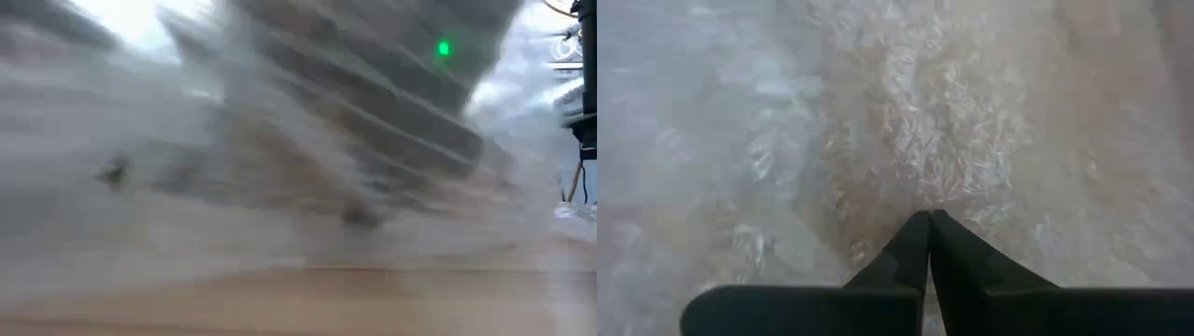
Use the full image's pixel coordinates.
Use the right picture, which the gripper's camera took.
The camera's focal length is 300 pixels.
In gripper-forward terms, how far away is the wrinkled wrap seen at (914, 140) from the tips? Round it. 1 centimetre
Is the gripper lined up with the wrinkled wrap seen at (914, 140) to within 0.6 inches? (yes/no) no
